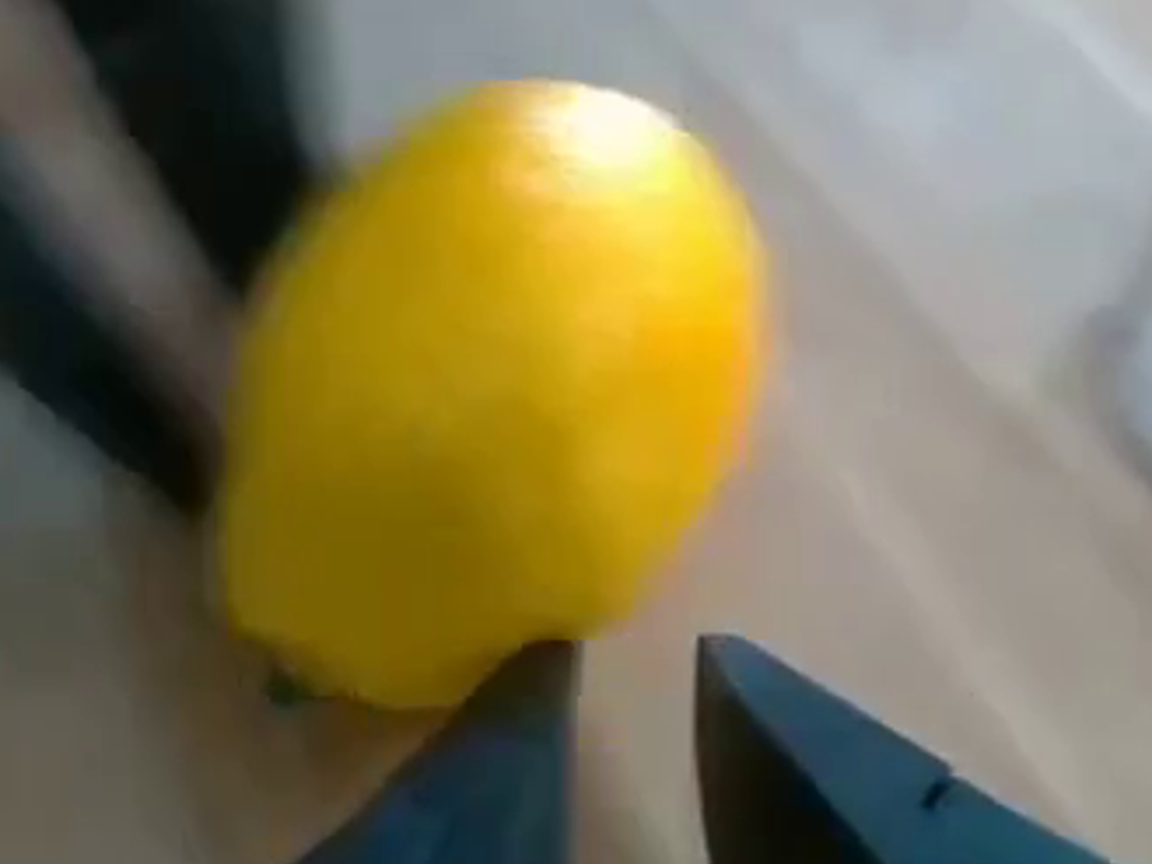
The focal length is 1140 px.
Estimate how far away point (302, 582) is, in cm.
10.5
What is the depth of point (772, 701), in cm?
8.8
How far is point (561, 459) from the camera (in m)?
0.103
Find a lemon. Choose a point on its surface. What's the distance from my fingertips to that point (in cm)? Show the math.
Where the fingertips would meet: pixel (649, 685), depth ≈ 10.9 cm
Lemon: pixel (502, 334), depth ≈ 10.2 cm
Forward = object depth - fingertip depth = 10.2 - 10.9 = -0.7 cm
Right of the fingertips ≈ -1.4 cm
Down from the fingertips ≈ -3.2 cm
Distance = sqrt(forward^2 + right^2 + down^2) = sqrt((-0.7)^2 + (-1.4)^2 + (-3.2)^2) = 3.6 cm
